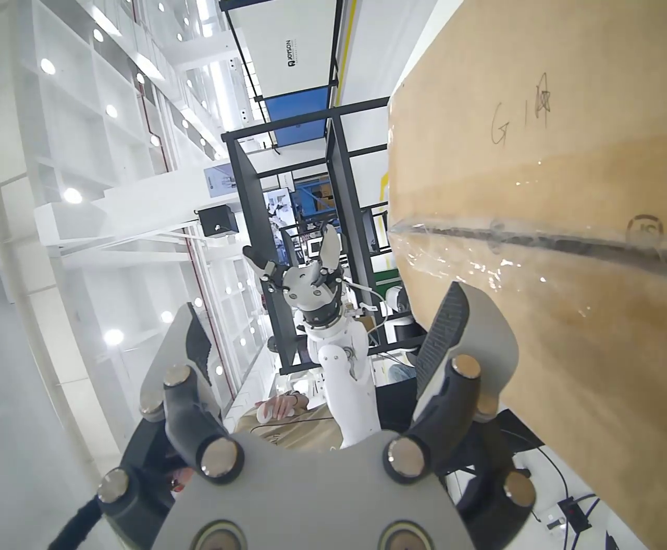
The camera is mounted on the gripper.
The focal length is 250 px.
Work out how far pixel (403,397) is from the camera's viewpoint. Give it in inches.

34

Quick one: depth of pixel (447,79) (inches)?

5

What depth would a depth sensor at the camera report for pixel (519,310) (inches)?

5

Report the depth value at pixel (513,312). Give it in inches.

5

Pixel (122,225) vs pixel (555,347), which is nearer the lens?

pixel (555,347)

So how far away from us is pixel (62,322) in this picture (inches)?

99

